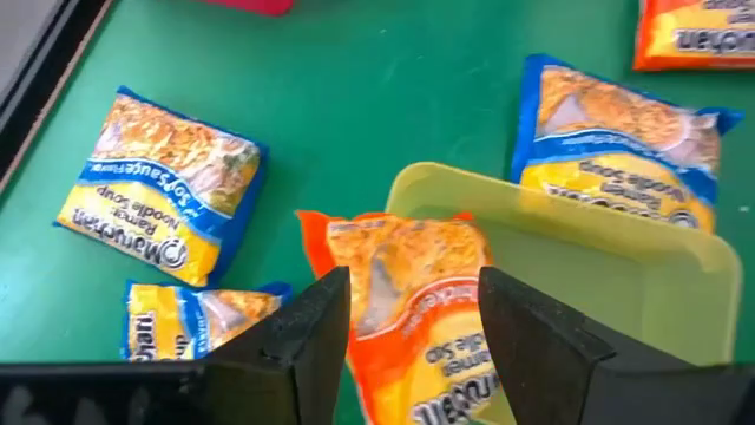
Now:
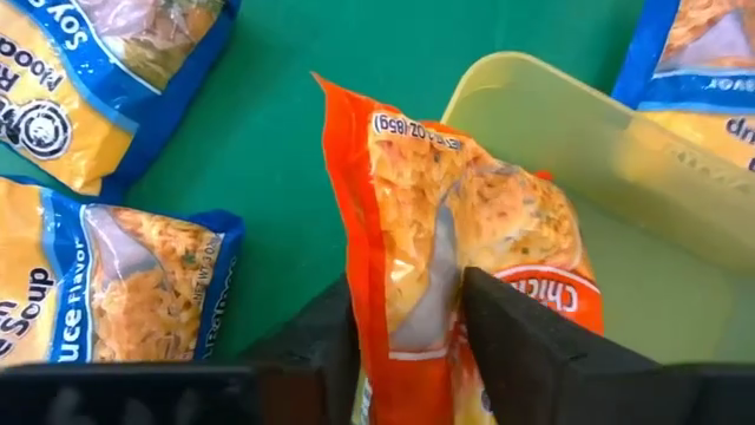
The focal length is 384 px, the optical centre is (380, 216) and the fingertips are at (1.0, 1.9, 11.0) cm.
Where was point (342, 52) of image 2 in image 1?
[336, 167]
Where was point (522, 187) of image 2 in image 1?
[431, 234]
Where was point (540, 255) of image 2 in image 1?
[452, 271]
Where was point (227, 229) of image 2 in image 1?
[282, 292]
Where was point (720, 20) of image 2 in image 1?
[563, 101]
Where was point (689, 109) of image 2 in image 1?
[555, 160]
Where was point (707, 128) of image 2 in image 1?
[567, 170]
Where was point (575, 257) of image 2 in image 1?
[477, 267]
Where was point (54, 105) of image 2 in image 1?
[177, 238]
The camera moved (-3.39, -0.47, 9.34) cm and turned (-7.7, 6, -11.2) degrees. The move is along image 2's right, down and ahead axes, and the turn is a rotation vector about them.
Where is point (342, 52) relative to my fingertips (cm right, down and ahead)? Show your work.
Match in image 1: (336, 167)
Lens distortion: small
Corrected for the turn = (336, 167) rotated by (7.7, -6, 11.2) degrees = (309, 100)
Disparity in y = 100 − 52 = 48 px
Pixels from centre = 100 − 216 = -116 px
Depth = (focal length × move down − pixels from centre × move ahead) ÷ disparity = (384 × (-0.47) − (-116) × 9.34) ÷ 48 = (-180.48 − (-1083.44)) ÷ 48 = 902.96 ÷ 48 = 18.8 cm
Right of the camera = (x − centre x) × depth ÷ focal length = (342 − 380) × 18.8 ÷ 384 = -1.9 cm
Down from the camera = (y − centre y) × depth ÷ focal length = (52 − 216) × 18.8 ÷ 384 = -8.0 cm
From the fingertips = (right, down, depth) − fingertips = (-1.9, -8.0, 18.8) − (1.0, 1.9, 11.0) = (-2.9, -9.9, 7.8) cm
Is that point where the fingertips would close? no
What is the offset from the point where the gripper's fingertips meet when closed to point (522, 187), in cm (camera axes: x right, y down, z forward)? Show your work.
Match in image 1: (431, 234)
Lens distortion: small
Corrected for the turn = (431, 234) rotated by (7.7, -6, 11.2) degrees = (391, 188)
Disparity in x = 391 − 522 = -131 px
Pixels from centre = 391 − 380 = 11 px
Depth = (focal length × move right − pixels from centre × move ahead) ÷ disparity = (384 × (-3.39) − 11 × 9.34) ÷ (-131) = (-1301.76 − 102.74) ÷ (-131) = -1404.5 ÷ (-131) = 10.7 cm
Right of the camera = (x − centre x) × depth ÷ focal length = (522 − 380) × 10.7 ÷ 384 = 4.0 cm
Down from the camera = (y − centre y) × depth ÷ focal length = (187 − 216) × 10.7 ÷ 384 = -0.8 cm
From the fingertips = (right, down, depth) − fingertips = (4.0, -0.8, 10.7) − (1.0, 1.9, 11.0) = (3.0, -2.7, -0.3) cm
Is that point where the fingertips would close? no
